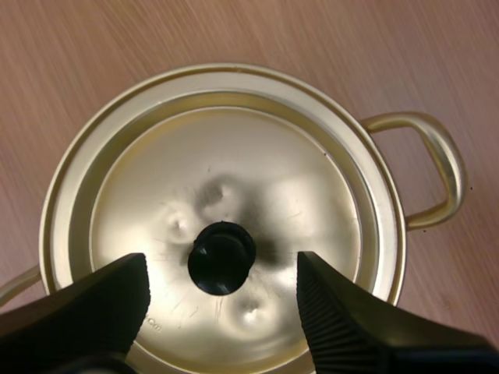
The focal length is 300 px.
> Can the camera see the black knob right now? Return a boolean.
True
